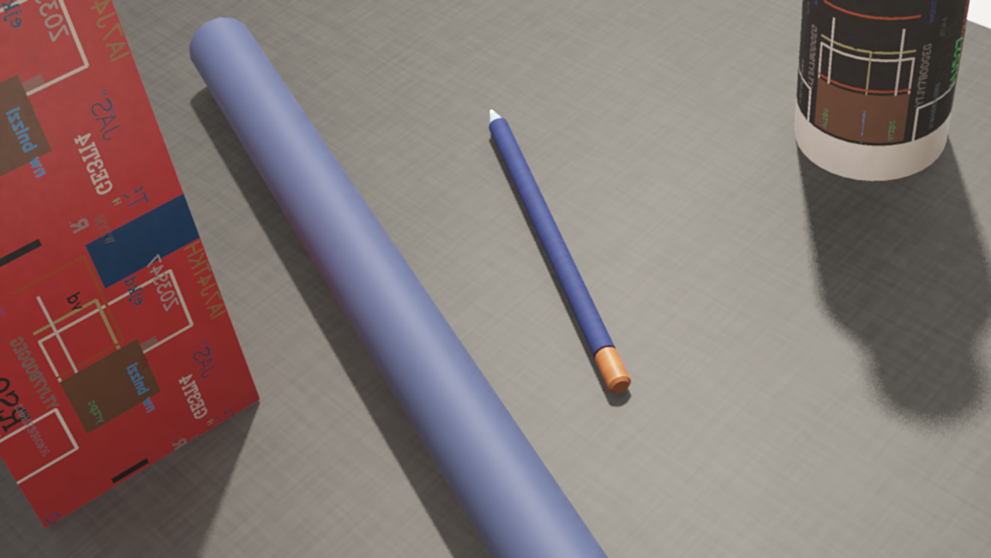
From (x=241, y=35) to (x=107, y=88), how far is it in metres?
0.19

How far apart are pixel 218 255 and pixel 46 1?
0.17 meters

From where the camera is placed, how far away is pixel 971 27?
49.3 cm

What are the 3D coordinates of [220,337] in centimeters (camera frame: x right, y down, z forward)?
(-7.8, 1.7, 38.1)

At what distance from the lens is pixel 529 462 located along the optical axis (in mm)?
350

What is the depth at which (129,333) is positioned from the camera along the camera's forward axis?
0.36 m

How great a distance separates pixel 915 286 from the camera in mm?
409

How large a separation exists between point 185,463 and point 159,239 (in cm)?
7.7

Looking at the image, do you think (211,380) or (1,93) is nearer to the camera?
(1,93)

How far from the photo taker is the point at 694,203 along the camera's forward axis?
44.4 centimetres

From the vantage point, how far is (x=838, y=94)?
424mm

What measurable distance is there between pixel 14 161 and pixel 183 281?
0.210 feet

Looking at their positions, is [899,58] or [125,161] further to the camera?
[899,58]

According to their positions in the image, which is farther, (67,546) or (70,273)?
(67,546)

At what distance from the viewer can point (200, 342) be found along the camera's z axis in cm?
37.7

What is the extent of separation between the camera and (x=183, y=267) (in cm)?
35.9

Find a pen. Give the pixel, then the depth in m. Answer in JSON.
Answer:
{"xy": [560, 258], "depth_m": 0.424}

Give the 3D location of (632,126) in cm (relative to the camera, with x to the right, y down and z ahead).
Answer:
(4.8, -5.4, 47.5)
